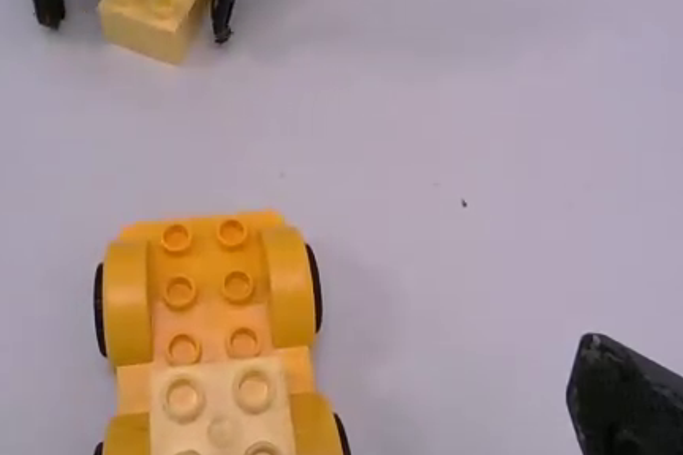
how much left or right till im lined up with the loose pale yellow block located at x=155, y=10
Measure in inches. Laterally, the loose pale yellow block located at x=155, y=10 lies away from the gripper tips by 1.7 inches to the left.
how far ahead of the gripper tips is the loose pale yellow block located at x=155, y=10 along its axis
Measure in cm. In the gripper's forward direction, the gap from the tips to the loose pale yellow block located at x=155, y=10 measures 16.0 centimeters.
